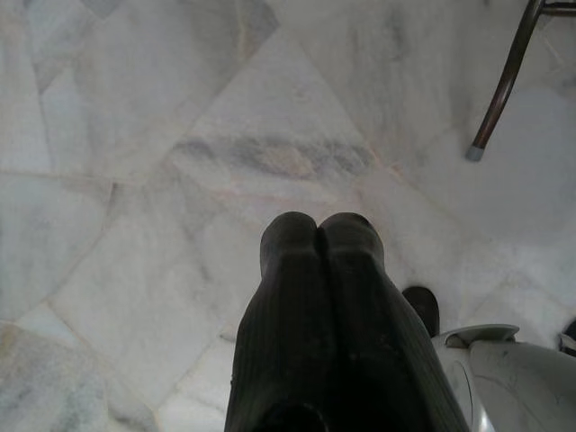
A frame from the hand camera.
Roughly how much farther back than the spot at (488, 288) is the spot at (176, 211)? [cm] Answer: About 9.1 centimetres
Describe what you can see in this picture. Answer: A dark two-fingered gripper points down over a pale, veined stone floor, with a thin brown leg at the upper right and a smooth, pale object at the lower right.
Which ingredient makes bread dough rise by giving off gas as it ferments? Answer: yeast
Give me the range from the camera to the pale tiled floor at (135, 135). [cm] Answer: About 72.8 centimetres
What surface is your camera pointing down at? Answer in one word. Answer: Floor
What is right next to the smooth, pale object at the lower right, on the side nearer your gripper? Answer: a small dark rounded object
